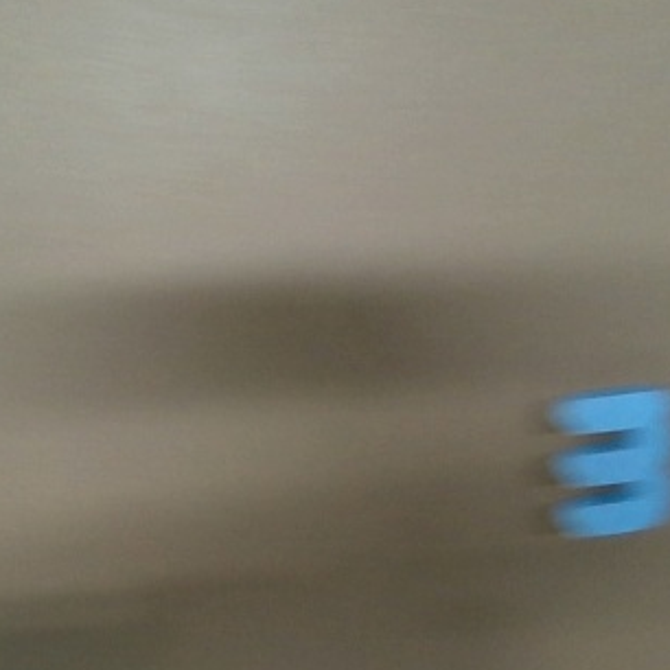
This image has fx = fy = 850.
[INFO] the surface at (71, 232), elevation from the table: 0.0 centimeters
